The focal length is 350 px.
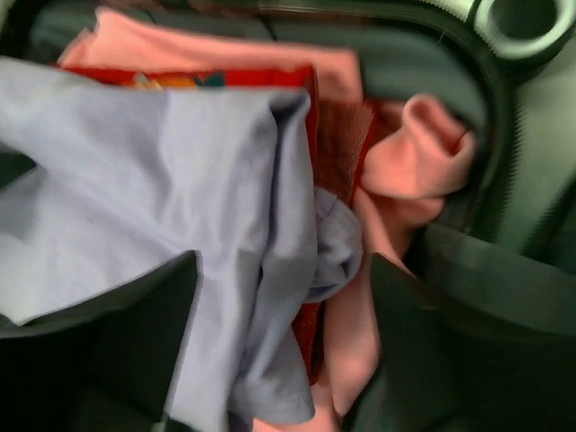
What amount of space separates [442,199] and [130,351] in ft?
0.536

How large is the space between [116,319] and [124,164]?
0.149 metres

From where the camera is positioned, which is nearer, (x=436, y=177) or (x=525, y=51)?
(x=436, y=177)

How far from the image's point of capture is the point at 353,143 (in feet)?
0.588

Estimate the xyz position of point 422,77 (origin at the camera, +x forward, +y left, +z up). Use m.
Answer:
(0.163, -0.059, 0.063)

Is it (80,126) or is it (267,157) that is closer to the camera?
(267,157)

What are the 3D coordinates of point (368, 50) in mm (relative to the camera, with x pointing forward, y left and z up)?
(181, -37, 84)

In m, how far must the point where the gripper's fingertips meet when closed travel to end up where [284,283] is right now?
0.012

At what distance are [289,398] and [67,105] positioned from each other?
213 millimetres

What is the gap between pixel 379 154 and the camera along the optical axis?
17.6 cm

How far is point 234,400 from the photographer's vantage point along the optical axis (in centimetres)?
17.6

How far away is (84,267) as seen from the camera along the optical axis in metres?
0.234

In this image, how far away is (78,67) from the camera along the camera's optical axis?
0.881 feet

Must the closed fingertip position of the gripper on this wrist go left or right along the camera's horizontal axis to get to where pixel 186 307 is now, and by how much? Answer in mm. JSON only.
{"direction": "left", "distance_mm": 35}

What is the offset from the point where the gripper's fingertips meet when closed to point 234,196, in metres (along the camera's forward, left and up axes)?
(0.011, 0.022, 0.027)

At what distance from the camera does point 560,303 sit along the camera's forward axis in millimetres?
131

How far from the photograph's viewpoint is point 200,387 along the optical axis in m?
0.173

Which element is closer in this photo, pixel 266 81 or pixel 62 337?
pixel 62 337

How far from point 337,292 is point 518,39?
6.58 inches

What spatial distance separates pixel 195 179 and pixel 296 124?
66 mm

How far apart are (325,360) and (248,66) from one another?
18.9 cm

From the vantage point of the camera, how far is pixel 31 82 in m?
0.227

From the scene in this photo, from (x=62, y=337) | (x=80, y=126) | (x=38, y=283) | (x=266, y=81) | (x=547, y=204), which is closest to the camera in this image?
(x=62, y=337)

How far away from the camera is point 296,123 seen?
0.150 meters

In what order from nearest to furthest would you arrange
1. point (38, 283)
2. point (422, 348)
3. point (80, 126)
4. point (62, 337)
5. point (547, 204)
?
1. point (62, 337)
2. point (422, 348)
3. point (547, 204)
4. point (80, 126)
5. point (38, 283)

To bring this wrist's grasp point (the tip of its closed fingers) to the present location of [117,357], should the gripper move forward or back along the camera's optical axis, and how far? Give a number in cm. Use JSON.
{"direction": "back", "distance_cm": 6.7}

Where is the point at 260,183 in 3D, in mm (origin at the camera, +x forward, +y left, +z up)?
(150, 15, 13)
